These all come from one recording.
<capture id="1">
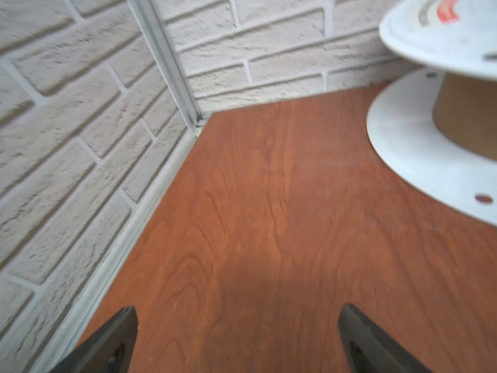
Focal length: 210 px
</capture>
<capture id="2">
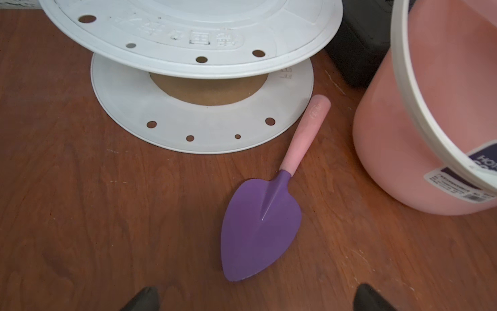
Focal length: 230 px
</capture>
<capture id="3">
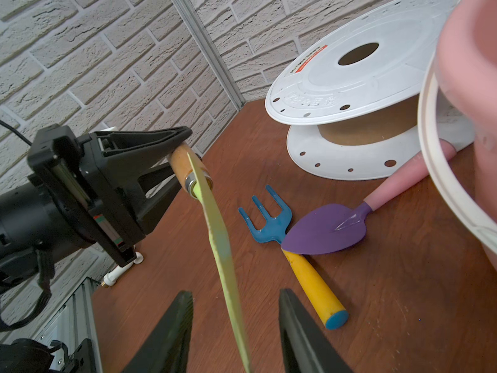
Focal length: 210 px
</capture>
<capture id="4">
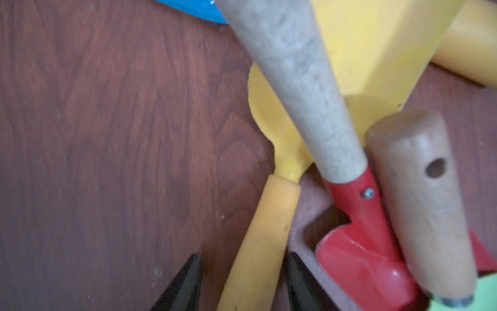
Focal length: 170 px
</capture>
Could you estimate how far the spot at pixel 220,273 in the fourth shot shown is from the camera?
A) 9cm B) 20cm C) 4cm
A
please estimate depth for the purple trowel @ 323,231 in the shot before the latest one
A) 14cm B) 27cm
B
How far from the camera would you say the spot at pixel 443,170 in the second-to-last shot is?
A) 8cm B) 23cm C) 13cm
C
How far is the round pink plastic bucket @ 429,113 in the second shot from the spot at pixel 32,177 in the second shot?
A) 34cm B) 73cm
A
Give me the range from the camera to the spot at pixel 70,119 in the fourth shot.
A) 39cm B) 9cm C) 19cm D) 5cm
B
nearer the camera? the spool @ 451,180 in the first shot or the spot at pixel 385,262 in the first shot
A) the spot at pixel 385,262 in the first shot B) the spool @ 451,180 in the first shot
A
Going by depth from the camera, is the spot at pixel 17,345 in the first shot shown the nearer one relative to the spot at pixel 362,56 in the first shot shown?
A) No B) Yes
B
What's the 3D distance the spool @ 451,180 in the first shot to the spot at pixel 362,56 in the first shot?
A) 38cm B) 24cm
B
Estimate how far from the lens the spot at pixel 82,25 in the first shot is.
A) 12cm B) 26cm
B
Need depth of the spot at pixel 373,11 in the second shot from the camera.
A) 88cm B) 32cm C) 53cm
B
